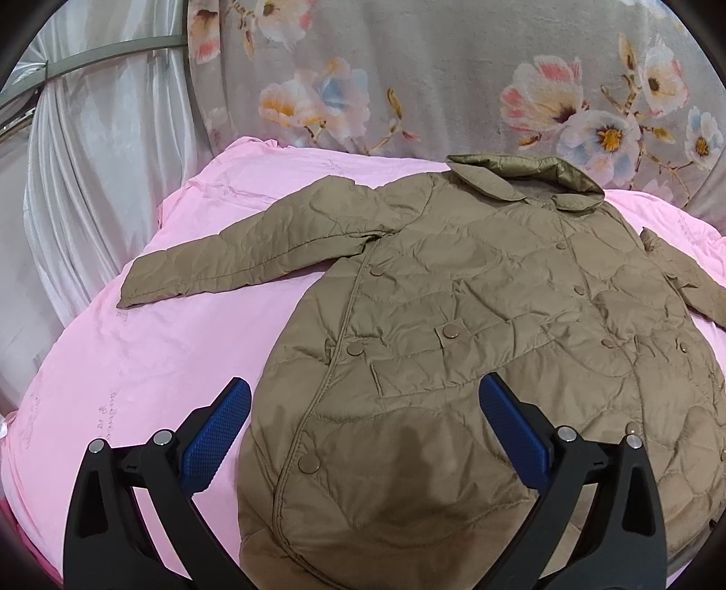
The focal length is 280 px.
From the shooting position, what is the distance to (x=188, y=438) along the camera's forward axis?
0.211 ft

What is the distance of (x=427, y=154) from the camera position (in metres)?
0.531

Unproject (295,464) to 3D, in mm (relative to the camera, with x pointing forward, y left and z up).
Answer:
(139, 40, -100)

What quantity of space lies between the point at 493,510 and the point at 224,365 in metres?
0.235

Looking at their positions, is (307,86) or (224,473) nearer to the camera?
(224,473)

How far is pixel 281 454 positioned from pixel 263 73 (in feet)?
2.274

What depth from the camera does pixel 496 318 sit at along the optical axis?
20.7cm

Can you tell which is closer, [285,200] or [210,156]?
[285,200]

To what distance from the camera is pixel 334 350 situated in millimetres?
205

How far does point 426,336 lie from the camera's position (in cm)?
20.8

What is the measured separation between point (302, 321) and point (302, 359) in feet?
0.118

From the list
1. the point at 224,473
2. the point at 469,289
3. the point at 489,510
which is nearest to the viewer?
the point at 489,510

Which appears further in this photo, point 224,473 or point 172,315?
point 172,315

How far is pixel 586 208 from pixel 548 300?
246mm

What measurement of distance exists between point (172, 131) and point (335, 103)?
365 mm

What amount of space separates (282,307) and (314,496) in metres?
0.192

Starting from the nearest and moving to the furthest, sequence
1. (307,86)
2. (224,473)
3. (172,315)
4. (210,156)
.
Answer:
1. (224,473)
2. (172,315)
3. (307,86)
4. (210,156)

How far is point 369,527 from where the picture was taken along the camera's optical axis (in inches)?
4.28

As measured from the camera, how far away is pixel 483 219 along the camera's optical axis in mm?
332

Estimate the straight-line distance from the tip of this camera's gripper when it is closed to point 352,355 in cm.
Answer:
7.2

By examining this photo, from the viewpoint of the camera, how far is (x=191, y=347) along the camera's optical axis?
0.242 metres

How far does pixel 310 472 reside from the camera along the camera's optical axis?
135mm

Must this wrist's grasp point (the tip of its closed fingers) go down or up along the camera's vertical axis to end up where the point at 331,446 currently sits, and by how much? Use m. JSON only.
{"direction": "down", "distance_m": 0.054}

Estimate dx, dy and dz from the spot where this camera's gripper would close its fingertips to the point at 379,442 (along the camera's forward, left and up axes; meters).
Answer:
(0.014, -0.010, -0.050)

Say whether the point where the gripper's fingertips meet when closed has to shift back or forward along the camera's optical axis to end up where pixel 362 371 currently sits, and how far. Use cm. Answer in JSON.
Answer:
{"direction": "forward", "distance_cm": 5.8}

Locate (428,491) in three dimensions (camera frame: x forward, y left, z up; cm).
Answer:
(11.9, -3.5, -10.5)

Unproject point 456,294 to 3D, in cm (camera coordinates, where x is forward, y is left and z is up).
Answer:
(23.6, -8.2, 0.0)
